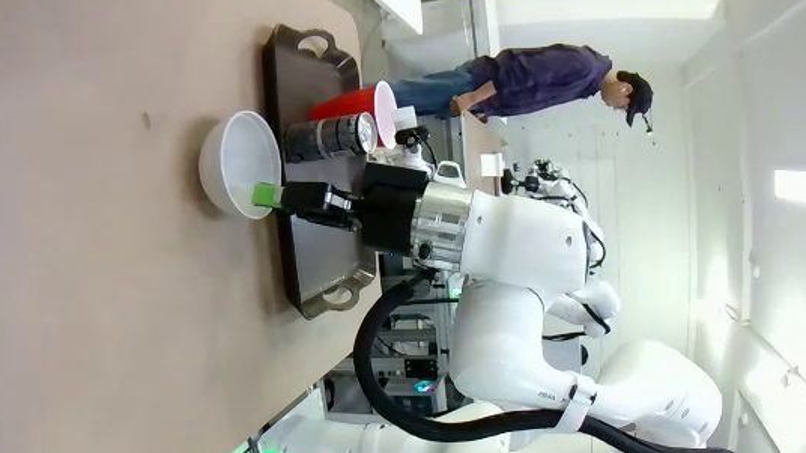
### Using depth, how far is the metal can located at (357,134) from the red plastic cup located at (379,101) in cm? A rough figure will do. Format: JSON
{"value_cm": 11}

